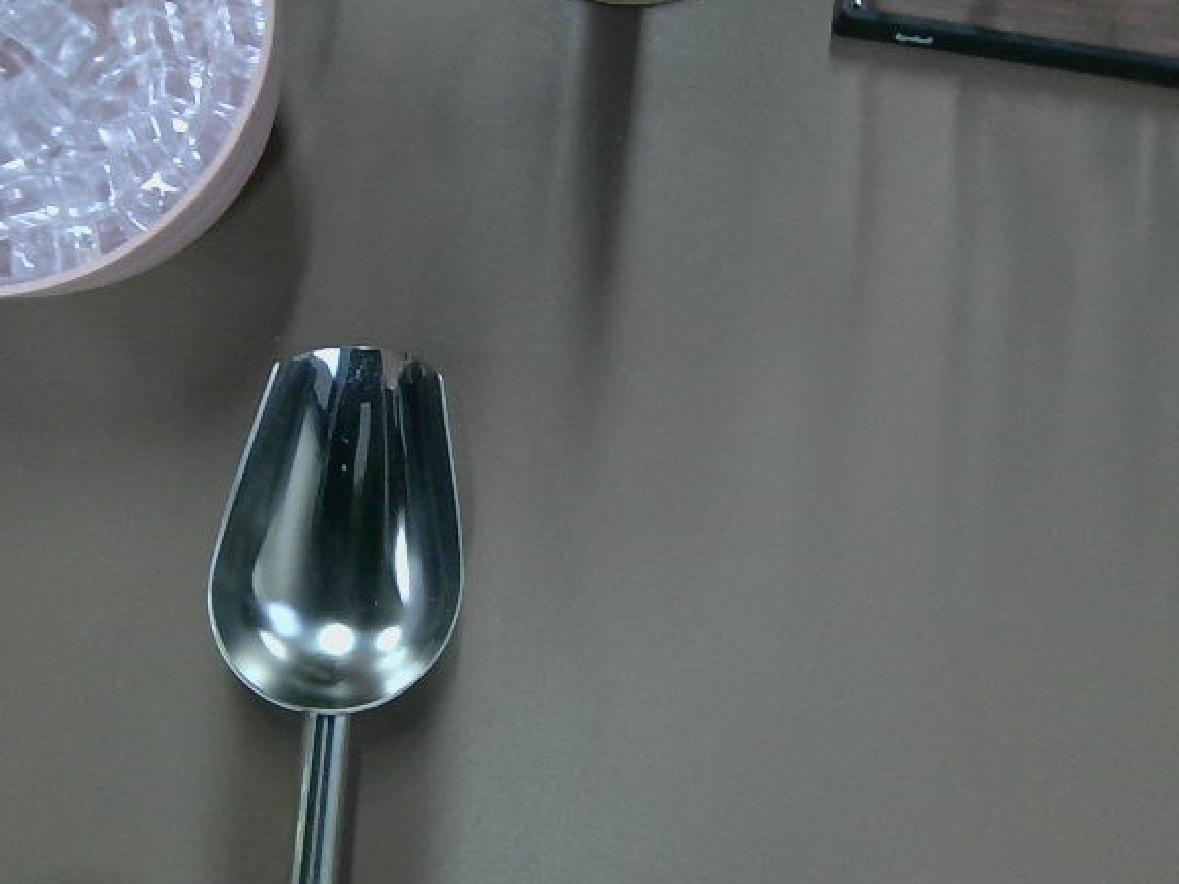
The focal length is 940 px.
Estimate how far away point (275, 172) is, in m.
0.412
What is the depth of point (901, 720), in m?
0.392
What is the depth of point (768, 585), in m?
0.397
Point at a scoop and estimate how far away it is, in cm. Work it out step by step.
Location: (339, 565)
Opposite edges: (212, 625), (453, 625)
Size in pixels = 453 - 212 = 241 px
Real size ≈ 9.1 cm
Depth = focal length * real size / size in pixels = 940 * 9.1 / 241 = 35.5 cm
